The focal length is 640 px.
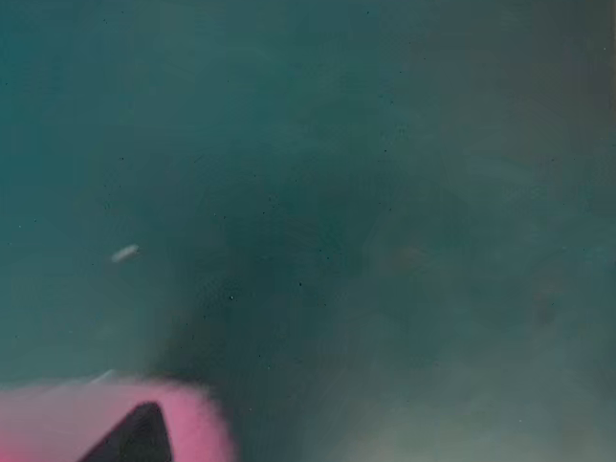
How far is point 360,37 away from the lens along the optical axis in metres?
0.350

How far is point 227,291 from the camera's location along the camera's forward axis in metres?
0.366

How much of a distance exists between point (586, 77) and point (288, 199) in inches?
6.57

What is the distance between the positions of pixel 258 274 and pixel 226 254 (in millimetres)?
23

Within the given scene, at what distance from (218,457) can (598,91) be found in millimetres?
246

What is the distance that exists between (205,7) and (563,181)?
0.244 m

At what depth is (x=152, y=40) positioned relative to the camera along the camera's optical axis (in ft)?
1.376

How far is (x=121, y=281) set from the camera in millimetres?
399

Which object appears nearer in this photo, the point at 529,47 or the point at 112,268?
the point at 529,47

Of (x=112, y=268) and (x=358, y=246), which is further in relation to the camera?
(x=112, y=268)

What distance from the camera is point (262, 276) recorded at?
357mm

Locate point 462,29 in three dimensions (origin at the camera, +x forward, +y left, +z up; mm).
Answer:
(321, -82, 99)

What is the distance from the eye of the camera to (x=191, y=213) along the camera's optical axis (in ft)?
1.261

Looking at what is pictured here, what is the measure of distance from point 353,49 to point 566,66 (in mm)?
119

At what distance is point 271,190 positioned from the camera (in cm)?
36.3

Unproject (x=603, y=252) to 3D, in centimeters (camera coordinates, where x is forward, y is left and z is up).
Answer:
(27.6, -13.3, -0.9)

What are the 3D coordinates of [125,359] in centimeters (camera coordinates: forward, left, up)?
(38.9, 9.2, -5.9)

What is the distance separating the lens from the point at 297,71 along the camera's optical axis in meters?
0.366

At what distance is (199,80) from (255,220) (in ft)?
0.304

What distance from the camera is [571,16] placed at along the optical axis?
294 mm
